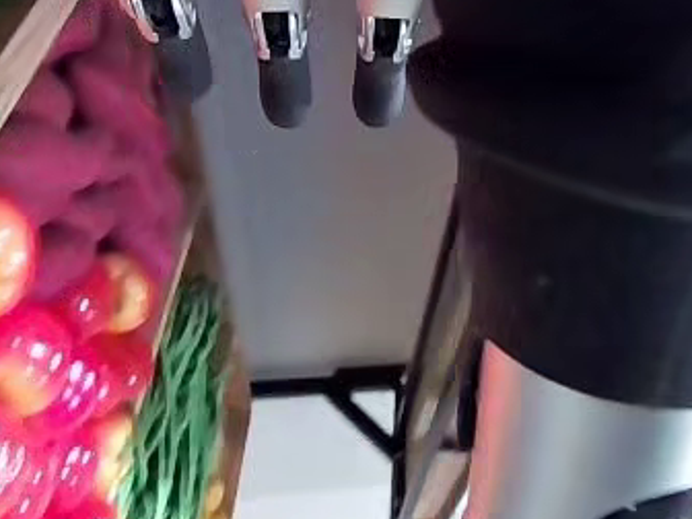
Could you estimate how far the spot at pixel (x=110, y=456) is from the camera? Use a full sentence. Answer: The spot at pixel (x=110, y=456) lies at roughly 50.1 centimeters from the camera.
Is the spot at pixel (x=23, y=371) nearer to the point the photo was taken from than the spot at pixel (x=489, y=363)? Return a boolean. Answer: false
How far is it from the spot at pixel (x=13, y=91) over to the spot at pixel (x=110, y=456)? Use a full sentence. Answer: The segment joining the spot at pixel (x=13, y=91) and the spot at pixel (x=110, y=456) has a length of 28.4 centimeters.
